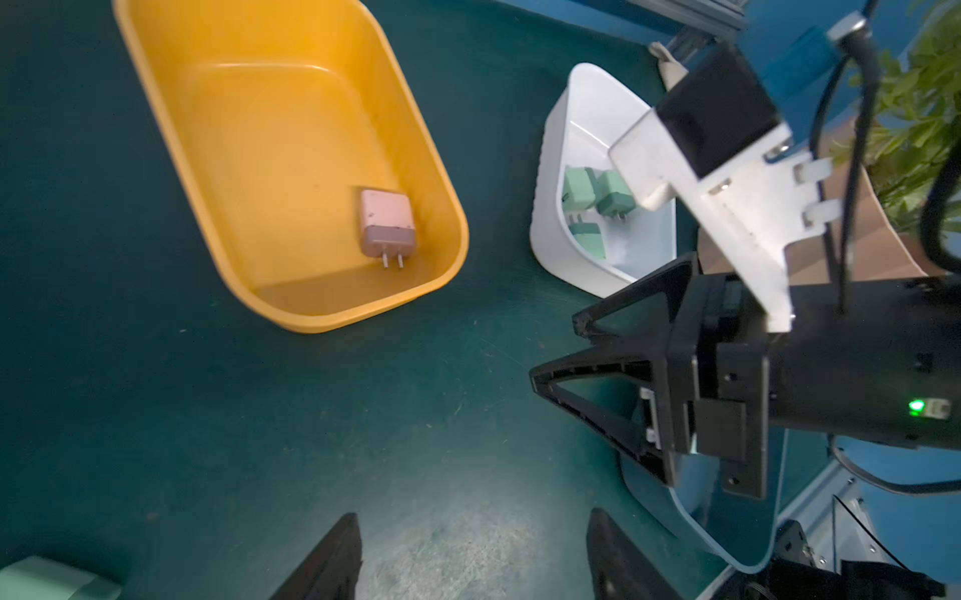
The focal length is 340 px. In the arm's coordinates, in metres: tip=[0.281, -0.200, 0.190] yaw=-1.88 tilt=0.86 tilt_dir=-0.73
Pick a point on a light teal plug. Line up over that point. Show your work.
Light teal plug: pixel (578, 196)
Spot straight below the gripper: (371, 457)
Offset right in the picture ≈ 0.203 m
Offset up in the picture ≈ 0.253 m
Picture right, in the arm's axes = (cos(yaw), sin(yaw)) = (cos(-1.88), sin(-1.88)) = (-0.304, -0.953)
Picture up, in the arm's axes = (-sin(yaw), cos(yaw)) = (0.953, -0.304)
Move = offset right × picture right + offset up × picture up = 0.203 × (-0.304, -0.953) + 0.253 × (0.953, -0.304) = (0.179, -0.270) m
New position = tip + move = (0.281, -0.200) + (0.179, -0.270) = (0.460, -0.470) m
Distance to move = √(0.179² + (-0.270)²) = 0.324 m
Lined up already (within 0.02 m)? 0.324 ≥ 0.02, so no
